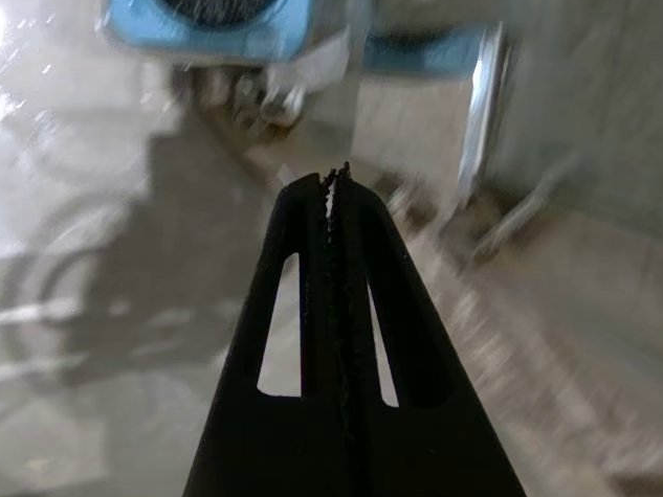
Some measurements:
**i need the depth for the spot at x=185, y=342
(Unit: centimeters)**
56.2 cm

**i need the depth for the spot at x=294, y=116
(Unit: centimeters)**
41.6 cm

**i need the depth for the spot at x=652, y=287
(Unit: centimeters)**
67.4 cm

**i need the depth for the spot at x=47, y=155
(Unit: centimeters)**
48.9 cm

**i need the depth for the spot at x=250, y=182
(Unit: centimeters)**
55.2 cm

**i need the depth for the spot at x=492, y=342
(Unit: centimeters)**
64.4 cm

